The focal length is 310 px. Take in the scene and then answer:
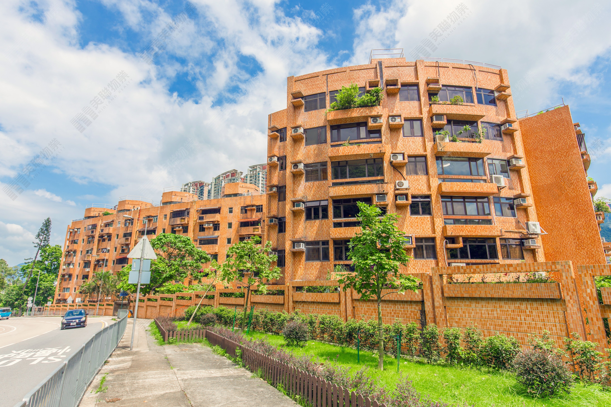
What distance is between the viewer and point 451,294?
11586 mm

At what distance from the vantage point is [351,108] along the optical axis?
79.9 ft

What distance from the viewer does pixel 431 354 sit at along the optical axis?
10.5 m

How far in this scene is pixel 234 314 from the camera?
66.3 feet

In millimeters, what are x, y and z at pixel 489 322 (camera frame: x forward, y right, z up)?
(10570, 6258, -4030)

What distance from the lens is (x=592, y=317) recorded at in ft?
28.0

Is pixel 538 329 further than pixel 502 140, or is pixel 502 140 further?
pixel 502 140

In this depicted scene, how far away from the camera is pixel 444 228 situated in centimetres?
2200

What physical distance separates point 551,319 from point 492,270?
206 centimetres

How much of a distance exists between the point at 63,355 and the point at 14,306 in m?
84.0

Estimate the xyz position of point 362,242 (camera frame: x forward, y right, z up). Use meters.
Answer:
(11.02, 2.02, -1.40)

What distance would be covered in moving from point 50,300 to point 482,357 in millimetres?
87539

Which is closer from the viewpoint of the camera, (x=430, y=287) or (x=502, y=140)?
(x=430, y=287)

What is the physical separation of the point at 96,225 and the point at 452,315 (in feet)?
240

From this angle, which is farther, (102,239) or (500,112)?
(102,239)

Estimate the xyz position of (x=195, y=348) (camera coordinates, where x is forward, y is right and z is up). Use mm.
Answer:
(14531, -5117, -6772)

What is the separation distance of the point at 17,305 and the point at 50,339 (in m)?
74.5

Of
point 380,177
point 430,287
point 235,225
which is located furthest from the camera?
point 235,225

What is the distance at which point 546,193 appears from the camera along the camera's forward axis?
24094 millimetres

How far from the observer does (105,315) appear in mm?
49688

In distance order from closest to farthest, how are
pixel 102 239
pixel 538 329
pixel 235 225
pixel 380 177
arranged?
pixel 538 329 < pixel 380 177 < pixel 235 225 < pixel 102 239

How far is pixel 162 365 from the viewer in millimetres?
10883

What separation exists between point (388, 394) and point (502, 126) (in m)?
25.3
